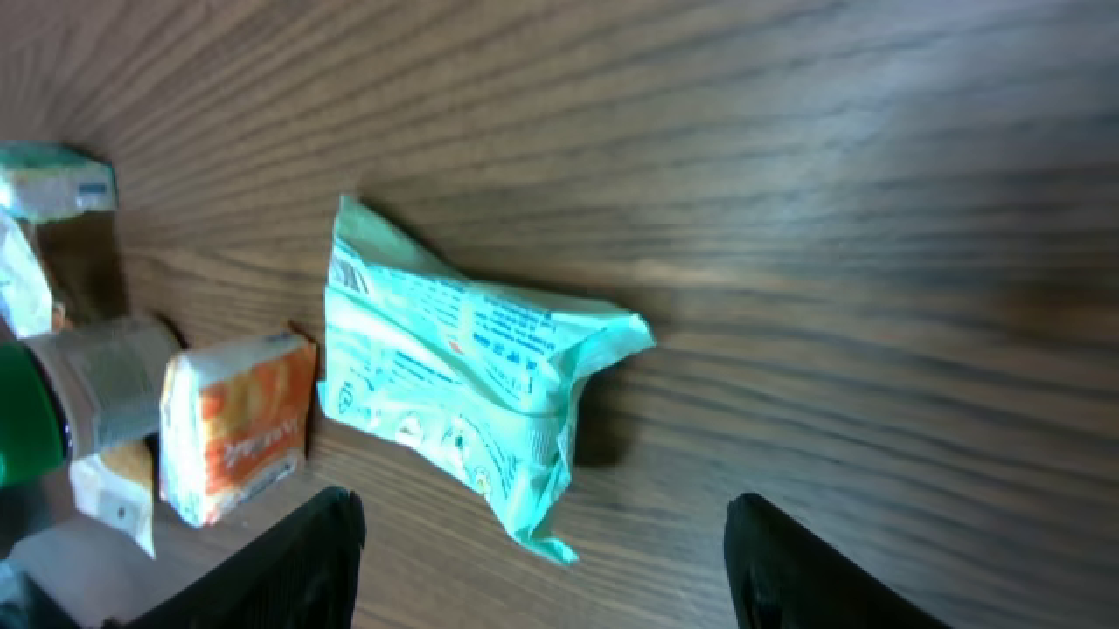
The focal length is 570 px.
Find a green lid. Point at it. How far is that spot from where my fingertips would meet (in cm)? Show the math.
Where the fingertips would meet: at (553, 520), depth ≈ 9.5 cm
Green lid: at (32, 453), depth ≈ 25.9 cm
Ahead = object depth - fingertip depth = 25.9 - 9.5 = 16.4 cm
Right of the fingertips ≈ -24.0 cm
Down from the fingertips ≈ 3.0 cm
Straight-line distance = √(ahead² + right² + down²) = √(16.4² + (-24.0)² + 3.0²) = 29.2 cm
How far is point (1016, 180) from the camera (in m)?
0.104
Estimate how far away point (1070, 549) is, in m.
0.113
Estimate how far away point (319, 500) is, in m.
0.084
